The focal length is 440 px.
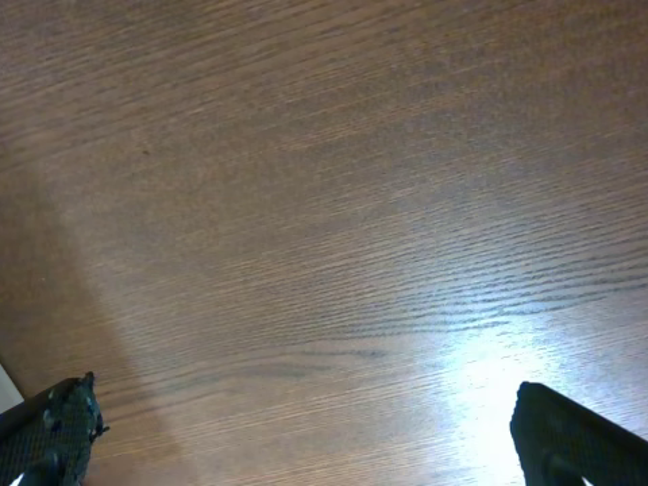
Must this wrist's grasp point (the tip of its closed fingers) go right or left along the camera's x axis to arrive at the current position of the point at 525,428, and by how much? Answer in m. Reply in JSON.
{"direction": "right", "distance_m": 0.047}

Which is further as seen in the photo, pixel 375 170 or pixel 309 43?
pixel 375 170

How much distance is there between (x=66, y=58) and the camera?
0.22m

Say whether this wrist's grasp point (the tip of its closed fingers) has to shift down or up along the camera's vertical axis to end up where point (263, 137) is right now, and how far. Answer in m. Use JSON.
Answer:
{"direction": "up", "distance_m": 0.091}

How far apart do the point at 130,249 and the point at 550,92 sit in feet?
0.80

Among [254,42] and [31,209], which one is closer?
[254,42]

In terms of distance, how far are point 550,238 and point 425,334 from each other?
3.53 inches

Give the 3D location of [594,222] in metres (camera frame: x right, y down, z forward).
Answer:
(0.151, -0.012, 0.252)

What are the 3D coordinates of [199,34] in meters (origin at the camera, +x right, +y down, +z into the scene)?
(-0.063, -0.105, 0.216)

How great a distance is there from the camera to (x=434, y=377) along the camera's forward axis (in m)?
0.28

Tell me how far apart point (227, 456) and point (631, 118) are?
316 mm

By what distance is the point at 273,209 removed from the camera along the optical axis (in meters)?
0.24

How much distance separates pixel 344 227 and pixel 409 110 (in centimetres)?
7.1

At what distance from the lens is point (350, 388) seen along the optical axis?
0.28m

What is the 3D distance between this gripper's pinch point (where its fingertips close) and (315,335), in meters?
0.18

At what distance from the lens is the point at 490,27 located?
0.22 m

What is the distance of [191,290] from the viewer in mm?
258

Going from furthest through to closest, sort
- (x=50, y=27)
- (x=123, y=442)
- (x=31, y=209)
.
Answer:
(x=123, y=442) > (x=31, y=209) > (x=50, y=27)

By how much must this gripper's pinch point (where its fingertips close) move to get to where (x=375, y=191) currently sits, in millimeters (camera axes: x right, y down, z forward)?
(33, -63, 148)

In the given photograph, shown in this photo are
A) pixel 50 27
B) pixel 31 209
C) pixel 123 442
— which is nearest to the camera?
pixel 50 27

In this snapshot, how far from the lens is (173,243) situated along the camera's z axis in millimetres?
249

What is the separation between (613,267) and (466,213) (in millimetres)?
94

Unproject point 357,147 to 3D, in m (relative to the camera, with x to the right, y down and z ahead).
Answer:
(0.017, -0.051, 0.236)

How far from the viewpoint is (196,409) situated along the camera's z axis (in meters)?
0.28

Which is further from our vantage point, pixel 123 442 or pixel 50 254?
pixel 123 442

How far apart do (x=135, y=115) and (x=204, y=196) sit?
56 mm

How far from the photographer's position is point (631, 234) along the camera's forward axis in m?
0.26
